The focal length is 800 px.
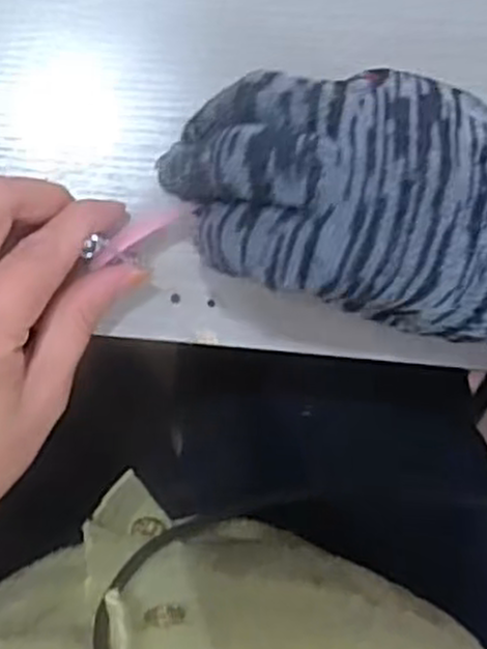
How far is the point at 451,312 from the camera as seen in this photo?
0.817 feet

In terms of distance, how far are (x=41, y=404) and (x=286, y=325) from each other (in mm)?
95

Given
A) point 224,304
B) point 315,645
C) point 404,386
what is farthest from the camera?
point 404,386

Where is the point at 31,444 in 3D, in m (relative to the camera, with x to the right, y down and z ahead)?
(-0.073, 0.041, 0.269)

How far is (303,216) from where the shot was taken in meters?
0.226

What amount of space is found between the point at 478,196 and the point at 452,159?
0.013m

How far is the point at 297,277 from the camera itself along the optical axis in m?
0.231

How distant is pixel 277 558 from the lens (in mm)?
351

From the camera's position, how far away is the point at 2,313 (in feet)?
0.767

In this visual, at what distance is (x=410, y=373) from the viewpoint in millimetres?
419

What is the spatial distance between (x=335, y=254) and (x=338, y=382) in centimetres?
19.4

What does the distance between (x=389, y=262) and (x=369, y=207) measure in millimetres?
16

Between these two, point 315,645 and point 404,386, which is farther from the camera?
point 404,386

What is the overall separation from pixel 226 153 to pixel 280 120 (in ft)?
0.074

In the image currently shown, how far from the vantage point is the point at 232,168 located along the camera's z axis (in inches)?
8.72

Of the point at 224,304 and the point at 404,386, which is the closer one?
the point at 224,304

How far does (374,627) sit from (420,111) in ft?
0.541

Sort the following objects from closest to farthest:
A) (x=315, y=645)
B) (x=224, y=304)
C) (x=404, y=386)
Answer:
(x=315, y=645) < (x=224, y=304) < (x=404, y=386)

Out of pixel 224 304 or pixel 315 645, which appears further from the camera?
pixel 224 304

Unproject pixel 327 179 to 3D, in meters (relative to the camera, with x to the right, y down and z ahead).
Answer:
(0.022, -0.040, 0.220)

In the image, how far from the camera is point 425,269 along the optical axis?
8.94 inches

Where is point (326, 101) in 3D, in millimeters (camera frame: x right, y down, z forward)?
(24, -65, 232)

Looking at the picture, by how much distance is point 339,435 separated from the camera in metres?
0.412
